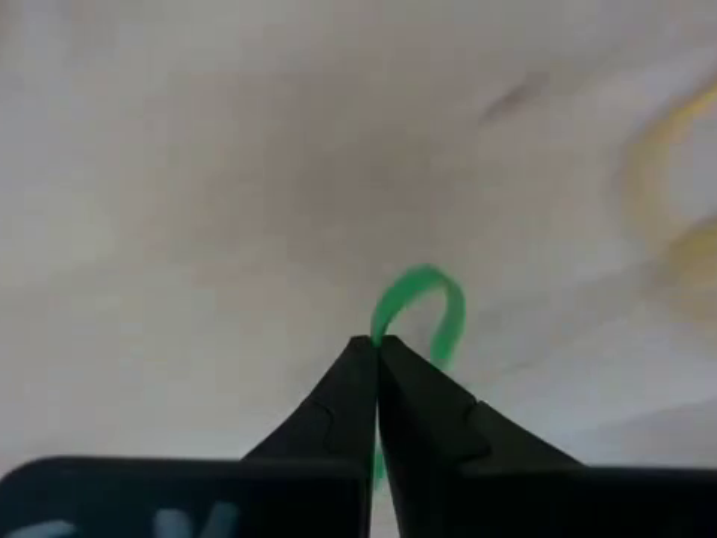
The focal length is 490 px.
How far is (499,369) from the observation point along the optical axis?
5.42 inches

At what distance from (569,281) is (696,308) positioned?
0.034 metres

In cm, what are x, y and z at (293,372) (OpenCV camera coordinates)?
(-1.9, 3.0, 13.7)

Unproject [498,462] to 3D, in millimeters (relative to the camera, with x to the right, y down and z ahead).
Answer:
(16, 23, 57)

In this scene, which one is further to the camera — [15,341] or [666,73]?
[15,341]

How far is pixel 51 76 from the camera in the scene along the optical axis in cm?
10.6

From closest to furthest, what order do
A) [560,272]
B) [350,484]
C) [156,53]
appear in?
[350,484]
[156,53]
[560,272]

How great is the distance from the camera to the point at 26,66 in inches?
4.14

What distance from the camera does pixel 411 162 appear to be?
11.5 centimetres

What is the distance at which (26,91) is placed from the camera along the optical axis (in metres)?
0.107

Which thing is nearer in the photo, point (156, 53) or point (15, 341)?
point (156, 53)

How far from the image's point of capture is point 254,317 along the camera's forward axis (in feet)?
0.428

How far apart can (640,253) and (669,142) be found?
2.7cm

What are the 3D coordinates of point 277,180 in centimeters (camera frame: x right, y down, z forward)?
(-2.0, -2.2, 11.6)

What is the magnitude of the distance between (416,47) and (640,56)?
47mm

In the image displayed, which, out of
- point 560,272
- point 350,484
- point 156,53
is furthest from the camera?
point 560,272

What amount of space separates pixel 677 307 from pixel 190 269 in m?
0.127

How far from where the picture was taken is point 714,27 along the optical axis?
4.19 inches

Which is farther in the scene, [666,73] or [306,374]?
[306,374]

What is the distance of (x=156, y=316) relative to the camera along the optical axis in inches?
5.12

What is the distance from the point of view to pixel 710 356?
0.137m

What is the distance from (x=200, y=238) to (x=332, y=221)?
0.034 metres

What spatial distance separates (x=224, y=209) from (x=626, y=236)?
9.9 cm
